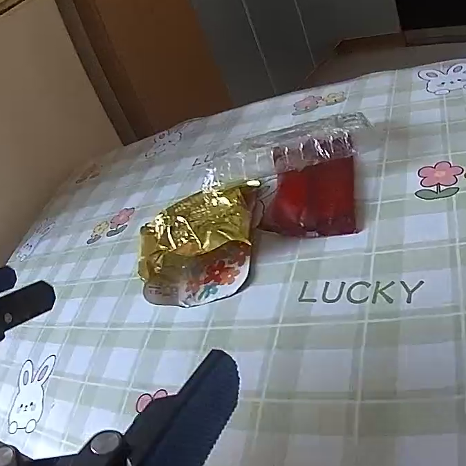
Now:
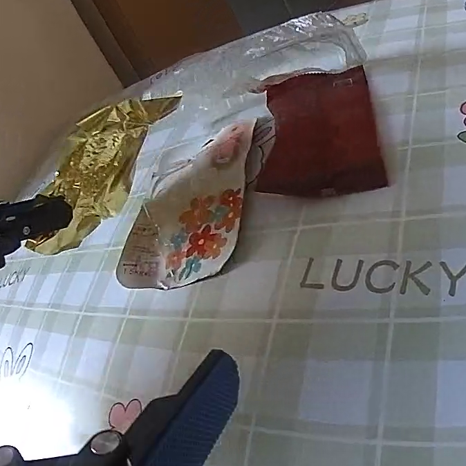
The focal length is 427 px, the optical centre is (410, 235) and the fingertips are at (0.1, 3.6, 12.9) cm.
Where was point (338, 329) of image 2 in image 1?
[327, 328]
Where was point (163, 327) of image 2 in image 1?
[186, 335]
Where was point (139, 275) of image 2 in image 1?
[163, 295]
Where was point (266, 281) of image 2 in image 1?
[271, 298]
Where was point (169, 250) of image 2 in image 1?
[187, 278]
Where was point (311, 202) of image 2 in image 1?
[304, 242]
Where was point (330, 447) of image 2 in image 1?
[322, 408]
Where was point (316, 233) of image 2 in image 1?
[309, 264]
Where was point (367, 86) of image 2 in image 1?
[346, 156]
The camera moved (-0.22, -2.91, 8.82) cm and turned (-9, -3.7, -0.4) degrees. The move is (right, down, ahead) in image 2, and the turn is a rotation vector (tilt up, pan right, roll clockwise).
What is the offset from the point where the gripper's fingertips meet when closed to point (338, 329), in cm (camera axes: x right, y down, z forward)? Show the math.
Match in image 1: (327, 328)
Lens distortion: small
Without the rotation = (327, 328) rotated by (9, 3.7, 0.4) degrees = (356, 258)
Parallax in y = 258 - 329 = -71 px
Pixels from centre = 258 - 235 = 23 px
Depth = (focal length * move down - pixels from centre * move ahead) / parallax = (427 * (-2.91) - 23 * 8.82) / (-71) = (-1242.57 - 202.86) / (-71) = -1445.43 / (-71) = 20.4 cm
Right of the camera: about -3.5 cm
Down from the camera: about 4.6 cm
From the fingertips = (right, down, depth) - fingertips = (-3.5, 4.6, 20.4) - (0.1, 3.6, 12.9) = (-3.6, 1.0, 7.5) cm
Between the fingers? no
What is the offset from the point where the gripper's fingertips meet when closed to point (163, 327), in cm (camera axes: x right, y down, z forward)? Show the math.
Match in image 1: (186, 335)
Lens distortion: significant, but it mostly cancels in the depth
Without the rotation = (186, 335) rotated by (9, 3.7, 0.4) degrees = (224, 263)
Parallax in y = 263 - 327 = -64 px
Pixels from centre = 263 - 235 = 28 px
Depth = (focal length * move down - pixels from centre * move ahead) / parallax = (427 * (-2.91) - 28 * 8.82) / (-64) = (-1242.57 - 246.96) / (-64) = -1489.53 / (-64) = 23.3 cm
Right of the camera: about -15.6 cm
Down from the camera: about 5.8 cm
From the fingertips = (right, down, depth) - fingertips = (-15.6, 5.8, 23.3) - (0.1, 3.6, 12.9) = (-15.7, 2.2, 10.4) cm
Between the fingers? no
